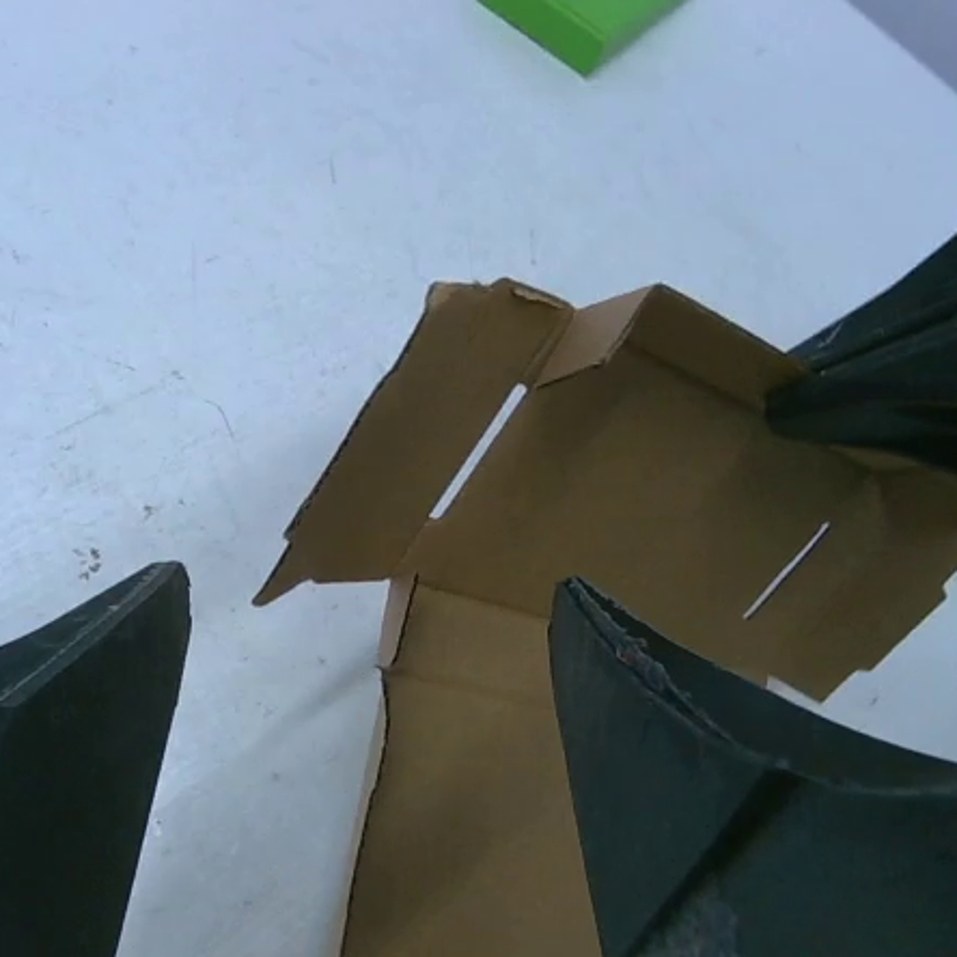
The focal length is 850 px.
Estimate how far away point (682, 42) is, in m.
0.512
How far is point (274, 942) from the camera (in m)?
0.241
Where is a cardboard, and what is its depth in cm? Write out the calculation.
Location: (636, 473)
Opposite edges: (345, 916), (761, 341)
Span in the image = √((761 - 345)² + (916 - 341)²) = 710 px
True span ≈ 18.7 cm
Distance from the camera = focal length · true span / span in the image = 850 · 18.7 / 710 = 22.4 cm
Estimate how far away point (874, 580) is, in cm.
26.1
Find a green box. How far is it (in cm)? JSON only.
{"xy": [583, 9], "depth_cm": 46.1}
